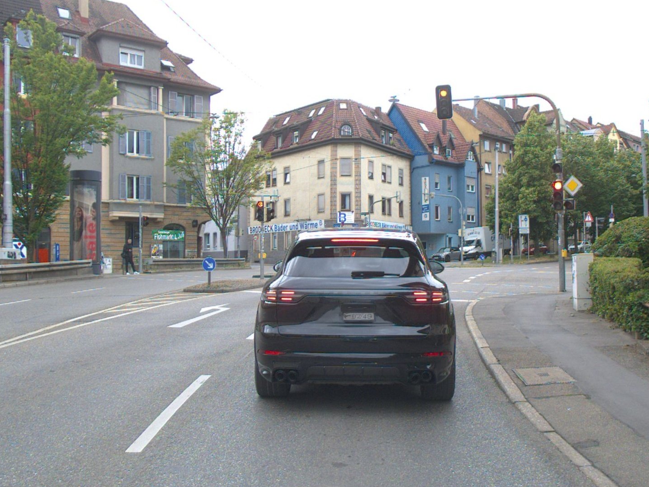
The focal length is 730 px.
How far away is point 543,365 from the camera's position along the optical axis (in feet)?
27.9

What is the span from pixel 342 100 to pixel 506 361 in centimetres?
6753

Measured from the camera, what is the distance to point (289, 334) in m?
6.75

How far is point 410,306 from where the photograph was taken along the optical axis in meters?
6.54

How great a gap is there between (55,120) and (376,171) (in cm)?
4424

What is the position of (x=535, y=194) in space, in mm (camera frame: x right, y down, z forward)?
(18375, -4051, 63373)

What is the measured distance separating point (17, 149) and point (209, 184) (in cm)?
2772

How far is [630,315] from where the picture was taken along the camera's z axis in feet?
34.0

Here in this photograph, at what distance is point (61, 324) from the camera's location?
1351 centimetres

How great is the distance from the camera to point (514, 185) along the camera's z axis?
2603 inches

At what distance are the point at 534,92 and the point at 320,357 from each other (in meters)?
17.0

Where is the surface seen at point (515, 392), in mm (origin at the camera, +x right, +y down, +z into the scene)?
(1947, 1447, 7375)

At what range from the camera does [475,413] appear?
6.71 meters

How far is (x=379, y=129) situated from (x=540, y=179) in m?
17.7

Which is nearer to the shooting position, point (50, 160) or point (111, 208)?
point (50, 160)

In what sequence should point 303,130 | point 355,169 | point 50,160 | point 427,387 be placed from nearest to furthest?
1. point 427,387
2. point 50,160
3. point 355,169
4. point 303,130

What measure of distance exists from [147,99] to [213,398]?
5192cm

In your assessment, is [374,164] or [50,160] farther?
[374,164]

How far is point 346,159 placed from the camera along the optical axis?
70.3 m

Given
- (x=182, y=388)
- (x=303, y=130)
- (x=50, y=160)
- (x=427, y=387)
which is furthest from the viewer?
(x=303, y=130)

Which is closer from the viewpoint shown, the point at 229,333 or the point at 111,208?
the point at 229,333

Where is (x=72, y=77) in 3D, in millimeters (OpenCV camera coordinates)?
(-9843, -6186, 28947)

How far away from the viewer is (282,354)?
260 inches
